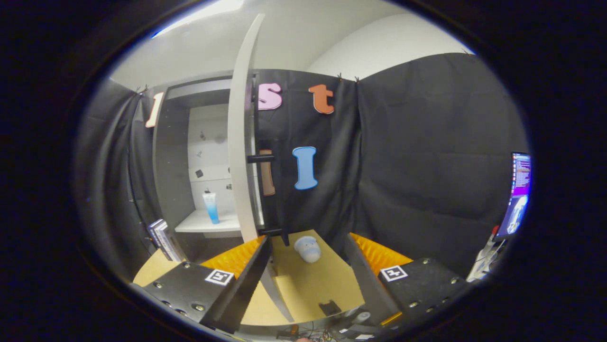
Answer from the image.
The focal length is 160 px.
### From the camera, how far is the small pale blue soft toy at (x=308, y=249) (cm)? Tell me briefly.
Somewhere near 70.4 centimeters.

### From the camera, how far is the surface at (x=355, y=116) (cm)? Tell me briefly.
Somewhere near 108.2 centimeters.

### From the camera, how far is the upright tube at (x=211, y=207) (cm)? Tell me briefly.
Somewhere near 48.0 centimeters.

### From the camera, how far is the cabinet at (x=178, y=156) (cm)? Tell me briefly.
Somewhere near 49.4 centimeters.

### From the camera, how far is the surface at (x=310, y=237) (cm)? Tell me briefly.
Somewhere near 80.3 centimeters.

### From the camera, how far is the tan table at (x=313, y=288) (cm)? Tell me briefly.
Somewhere near 48.3 centimeters.

